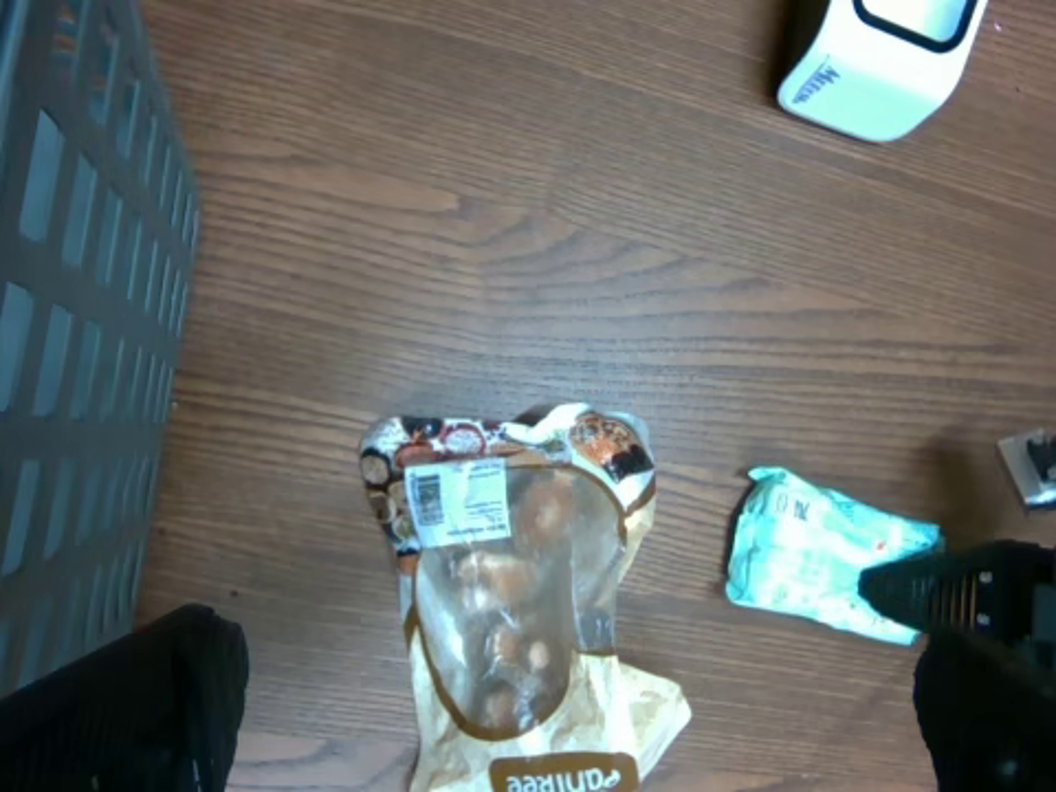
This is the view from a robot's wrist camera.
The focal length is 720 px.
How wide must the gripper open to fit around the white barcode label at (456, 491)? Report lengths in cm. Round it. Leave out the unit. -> 5
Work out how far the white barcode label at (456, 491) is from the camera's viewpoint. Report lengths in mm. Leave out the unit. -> 341
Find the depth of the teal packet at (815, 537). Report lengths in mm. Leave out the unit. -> 393
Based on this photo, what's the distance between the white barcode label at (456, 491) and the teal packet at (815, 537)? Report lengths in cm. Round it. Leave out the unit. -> 20
